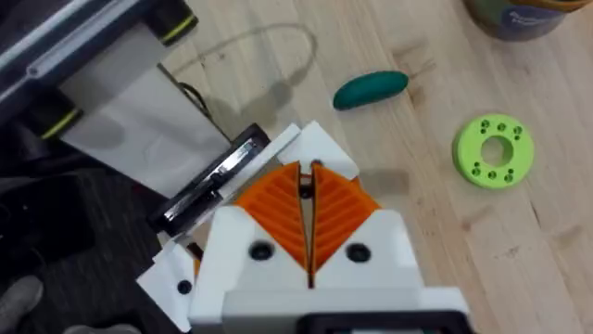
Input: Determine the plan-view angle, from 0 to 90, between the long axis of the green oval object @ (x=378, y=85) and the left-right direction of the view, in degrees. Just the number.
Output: 15
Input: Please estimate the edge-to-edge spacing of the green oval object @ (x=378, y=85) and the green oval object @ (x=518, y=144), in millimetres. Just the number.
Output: 81
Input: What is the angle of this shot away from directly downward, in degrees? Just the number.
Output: 3
